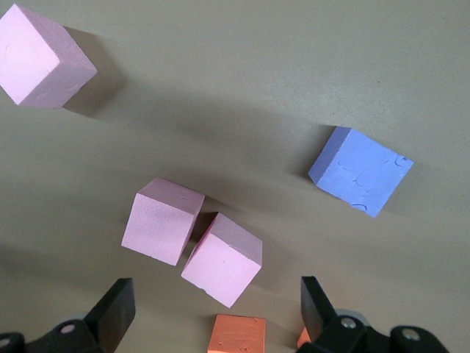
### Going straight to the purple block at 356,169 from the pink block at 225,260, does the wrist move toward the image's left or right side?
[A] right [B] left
A

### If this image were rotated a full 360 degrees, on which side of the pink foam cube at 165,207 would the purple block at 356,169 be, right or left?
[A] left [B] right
B

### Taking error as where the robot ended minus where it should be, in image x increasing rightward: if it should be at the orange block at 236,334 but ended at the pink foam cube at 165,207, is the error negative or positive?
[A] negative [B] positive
A

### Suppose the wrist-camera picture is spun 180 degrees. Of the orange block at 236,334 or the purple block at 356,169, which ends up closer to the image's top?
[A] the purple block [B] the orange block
B

